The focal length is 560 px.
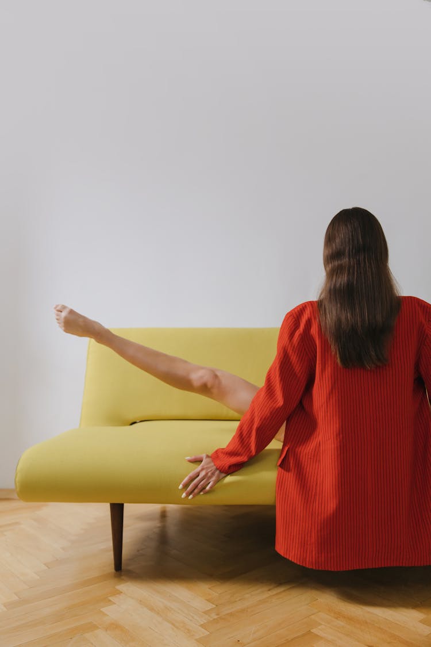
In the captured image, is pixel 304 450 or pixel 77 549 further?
pixel 77 549

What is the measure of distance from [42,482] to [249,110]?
2.14m

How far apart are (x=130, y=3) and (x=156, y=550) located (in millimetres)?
2627

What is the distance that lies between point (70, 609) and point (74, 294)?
1.67 m

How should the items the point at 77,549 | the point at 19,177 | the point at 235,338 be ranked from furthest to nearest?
the point at 19,177
the point at 235,338
the point at 77,549

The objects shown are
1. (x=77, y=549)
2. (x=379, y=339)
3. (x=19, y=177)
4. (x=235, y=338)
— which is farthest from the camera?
(x=19, y=177)

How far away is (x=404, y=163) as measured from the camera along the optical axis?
294 centimetres

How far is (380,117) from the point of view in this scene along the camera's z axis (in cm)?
294

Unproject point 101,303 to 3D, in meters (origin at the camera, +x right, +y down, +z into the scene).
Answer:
(-0.58, -0.10, 2.86)

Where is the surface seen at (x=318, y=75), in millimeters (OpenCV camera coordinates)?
(540, -1296, 2953)

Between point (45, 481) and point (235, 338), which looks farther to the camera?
point (235, 338)

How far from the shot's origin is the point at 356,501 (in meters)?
1.49

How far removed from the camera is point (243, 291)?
9.33 ft

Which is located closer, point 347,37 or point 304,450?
point 304,450

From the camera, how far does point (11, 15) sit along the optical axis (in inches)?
113

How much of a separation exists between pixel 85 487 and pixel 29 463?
0.58ft

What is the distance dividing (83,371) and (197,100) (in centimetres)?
151

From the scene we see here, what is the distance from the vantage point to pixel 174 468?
156cm

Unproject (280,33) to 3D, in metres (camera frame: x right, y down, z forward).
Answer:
(0.34, -1.51, 2.95)

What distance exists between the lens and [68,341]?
9.41 ft

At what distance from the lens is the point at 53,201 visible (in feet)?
9.44

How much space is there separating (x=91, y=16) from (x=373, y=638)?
2974mm

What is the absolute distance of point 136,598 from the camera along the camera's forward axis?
155cm
